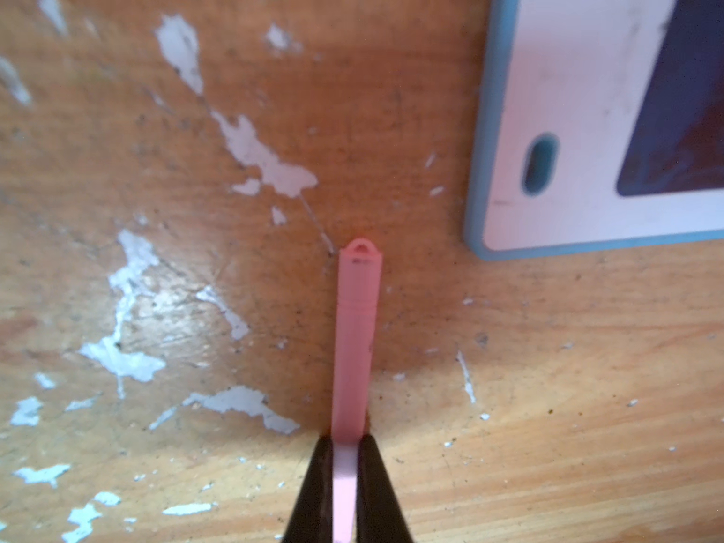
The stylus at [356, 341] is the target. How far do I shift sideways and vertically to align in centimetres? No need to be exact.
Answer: Right: 0 cm; up: 4 cm.
